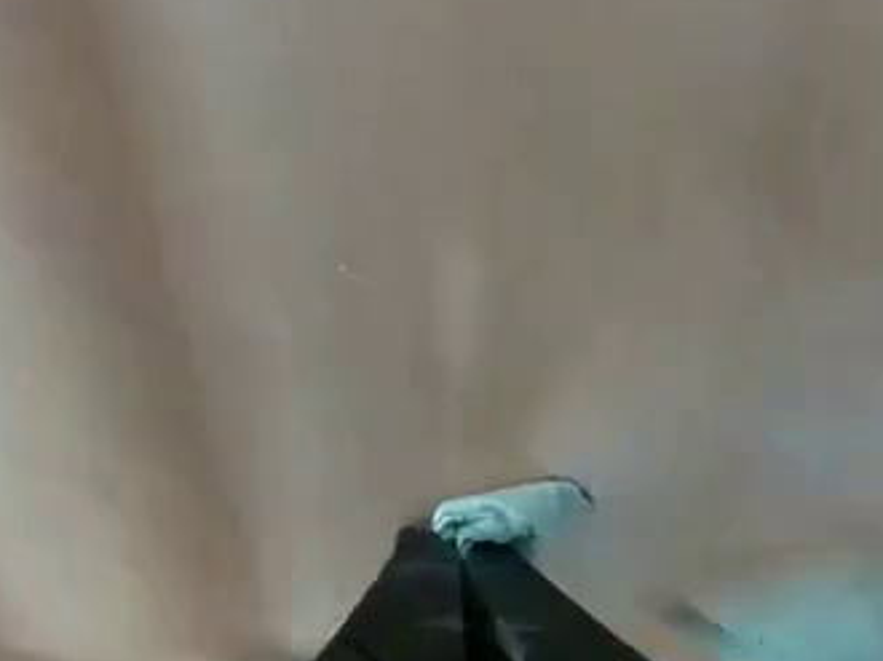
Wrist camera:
How big is the gap between the gripper tips and the point at pixel (507, 509)?
About 2.0 cm.
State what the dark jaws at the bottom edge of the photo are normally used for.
They are normally used for gripping and holding objects.
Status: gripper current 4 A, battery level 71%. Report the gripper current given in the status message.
4 A
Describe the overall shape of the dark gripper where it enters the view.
It is roughly triangular, narrowing towards the top.
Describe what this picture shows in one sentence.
A blurry close-up shows dark gripper fingers at the bottom edge with a small, pale blue-green, crumpled-looking item at their tips, against a smeared brownish-grey background.
